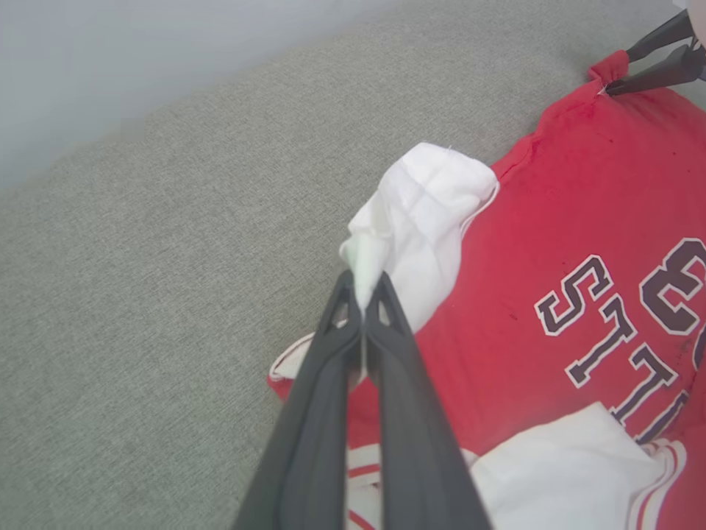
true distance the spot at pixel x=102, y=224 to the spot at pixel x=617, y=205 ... 36.5 centimeters
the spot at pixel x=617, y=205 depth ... 25.2 centimeters
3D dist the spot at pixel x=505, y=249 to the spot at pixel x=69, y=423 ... 26.7 centimeters
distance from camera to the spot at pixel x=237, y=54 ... 47.2 centimeters
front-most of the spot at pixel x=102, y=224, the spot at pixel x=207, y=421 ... the spot at pixel x=207, y=421
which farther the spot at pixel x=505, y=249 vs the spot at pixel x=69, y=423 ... the spot at pixel x=505, y=249
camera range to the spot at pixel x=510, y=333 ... 21.0 centimeters
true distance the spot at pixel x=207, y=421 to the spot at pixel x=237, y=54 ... 46.1 centimeters
